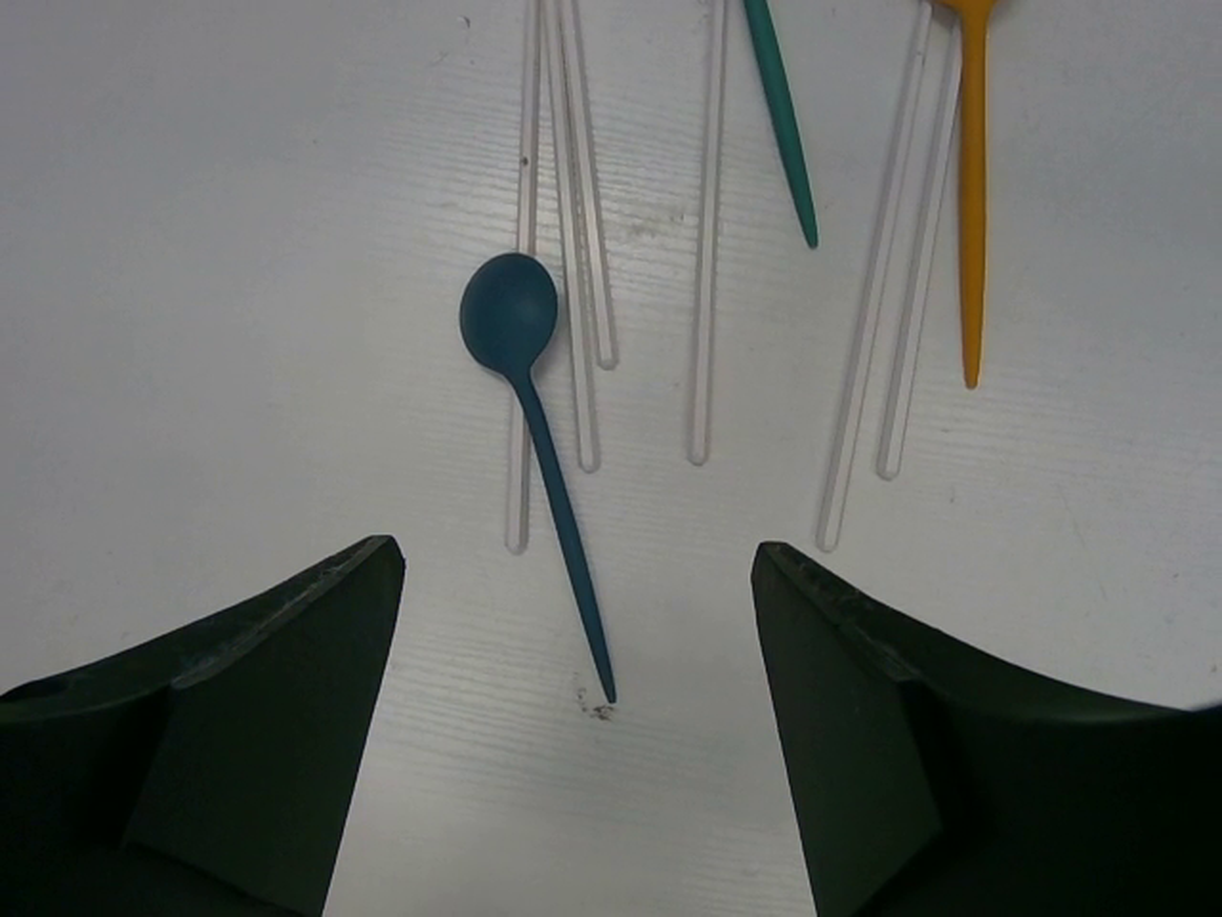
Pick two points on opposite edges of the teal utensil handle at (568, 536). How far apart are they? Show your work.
Actual size ≈ 12.7 cm
Edge pixels: (522, 379), (616, 696)
Size in pixels = √((616 − 522)² + (696 − 379)²) = 331 px
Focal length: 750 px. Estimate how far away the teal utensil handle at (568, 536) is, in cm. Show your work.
Depth = focal length × actual size / size in pixels = 750 × 12.7 / 331 = 28.8 cm
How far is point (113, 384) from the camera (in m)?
0.293
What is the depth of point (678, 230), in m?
0.279
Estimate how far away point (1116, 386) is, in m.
0.275
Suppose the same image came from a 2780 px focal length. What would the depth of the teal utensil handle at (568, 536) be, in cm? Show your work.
Depth = focal length × actual size / size in pixels = 2780 × 12.7 / 331 = 106.7 cm
